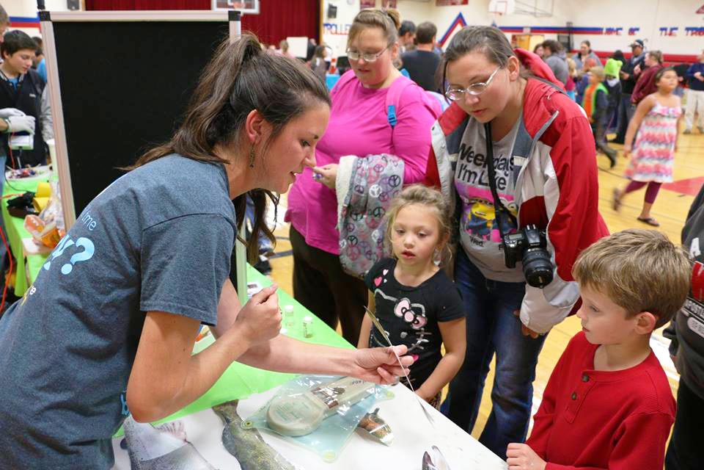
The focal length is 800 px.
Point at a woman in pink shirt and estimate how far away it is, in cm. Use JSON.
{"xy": [359, 141], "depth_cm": 249.0}
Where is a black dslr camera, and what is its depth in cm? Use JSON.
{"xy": [529, 255], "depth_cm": 200.9}
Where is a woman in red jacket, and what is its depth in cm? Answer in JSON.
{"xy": [523, 211], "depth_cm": 207.2}
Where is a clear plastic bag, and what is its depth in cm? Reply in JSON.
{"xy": [318, 412], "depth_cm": 176.7}
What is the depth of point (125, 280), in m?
1.430
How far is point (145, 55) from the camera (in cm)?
203.6
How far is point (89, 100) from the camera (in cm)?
207.9
